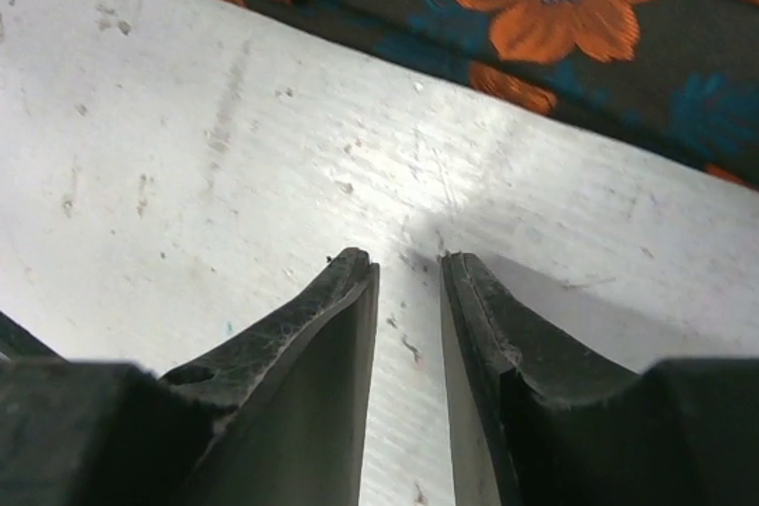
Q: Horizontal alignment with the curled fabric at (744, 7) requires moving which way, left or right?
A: Right.
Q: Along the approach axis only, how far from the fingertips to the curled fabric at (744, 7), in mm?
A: 25 mm.
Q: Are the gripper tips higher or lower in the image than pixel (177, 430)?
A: Higher.
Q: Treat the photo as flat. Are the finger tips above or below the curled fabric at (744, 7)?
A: Below.
